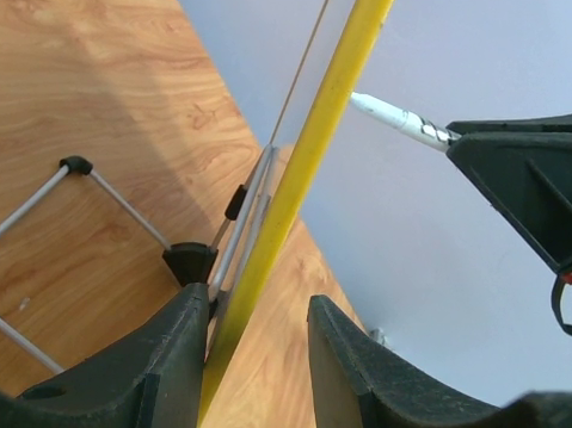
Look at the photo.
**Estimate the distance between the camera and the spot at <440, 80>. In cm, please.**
75.2

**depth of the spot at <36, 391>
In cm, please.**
7.0

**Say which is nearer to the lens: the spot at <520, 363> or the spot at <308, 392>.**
spot at <308, 392>

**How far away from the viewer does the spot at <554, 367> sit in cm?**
82.6

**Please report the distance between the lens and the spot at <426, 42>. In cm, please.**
74.3

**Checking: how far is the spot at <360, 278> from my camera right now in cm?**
85.2

